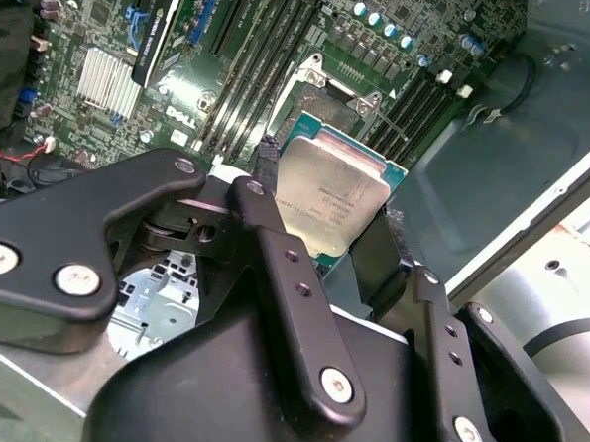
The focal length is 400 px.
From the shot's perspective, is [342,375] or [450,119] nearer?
[342,375]

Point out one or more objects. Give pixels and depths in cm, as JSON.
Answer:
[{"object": "cpu", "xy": [331, 192], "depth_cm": 14.9}]

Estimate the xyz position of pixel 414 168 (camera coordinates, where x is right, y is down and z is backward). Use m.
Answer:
(0.104, -0.045, -0.341)

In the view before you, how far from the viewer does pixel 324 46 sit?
0.962 ft

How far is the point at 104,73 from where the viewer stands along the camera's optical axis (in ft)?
1.005

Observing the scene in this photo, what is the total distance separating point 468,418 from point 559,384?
0.322 metres

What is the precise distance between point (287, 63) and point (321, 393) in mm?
280

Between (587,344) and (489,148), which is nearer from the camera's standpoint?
(489,148)

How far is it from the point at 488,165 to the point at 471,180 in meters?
0.014

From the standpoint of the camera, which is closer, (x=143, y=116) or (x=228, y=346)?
(x=228, y=346)

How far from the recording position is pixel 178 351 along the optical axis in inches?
2.47

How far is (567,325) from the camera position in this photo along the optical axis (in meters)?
0.335

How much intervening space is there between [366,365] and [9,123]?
1.142 feet

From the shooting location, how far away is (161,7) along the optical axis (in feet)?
0.730

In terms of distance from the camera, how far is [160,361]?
2.36 inches

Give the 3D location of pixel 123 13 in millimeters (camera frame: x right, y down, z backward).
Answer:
(-126, -153, -286)

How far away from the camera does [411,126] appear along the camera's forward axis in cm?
32.1

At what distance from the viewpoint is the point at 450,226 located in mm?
261
